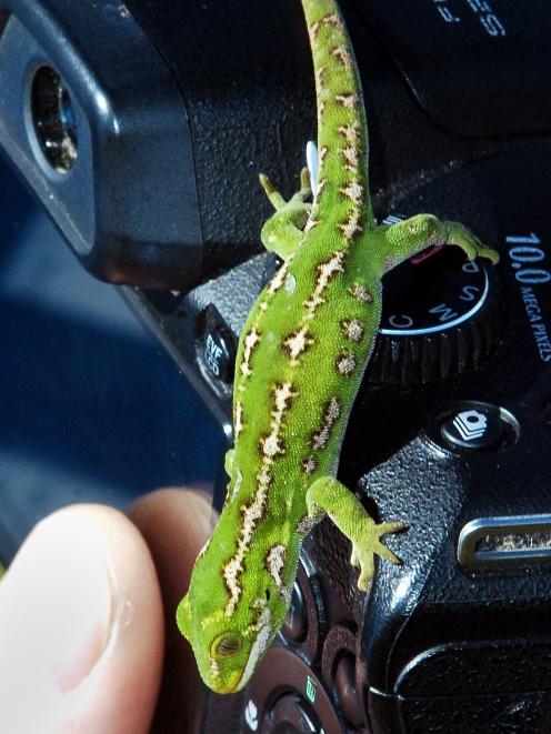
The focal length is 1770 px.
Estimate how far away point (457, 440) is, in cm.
22.4
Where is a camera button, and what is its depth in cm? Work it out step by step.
Location: (474, 428)
Endpoints: (433, 426), (519, 428)
Span in pixels = sqrt((519 - 433)^2 + (428 - 426)^2) = 86 px
Real span: about 1.1 cm
Distance = focal length * real span / span in pixels = 1770 * 1.1 / 86 = 22.6 cm
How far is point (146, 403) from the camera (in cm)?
28.6
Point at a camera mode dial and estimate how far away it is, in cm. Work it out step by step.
Location: (436, 318)
Endpoints: (382, 383), (483, 260)
Span in pixels = sqrt((483 - 382)^2 + (383 - 260)^2) = 159 px
Real span: about 2.1 cm
Distance = focal length * real span / span in pixels = 1770 * 2.1 / 159 = 23.4 cm
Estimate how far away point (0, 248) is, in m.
0.341
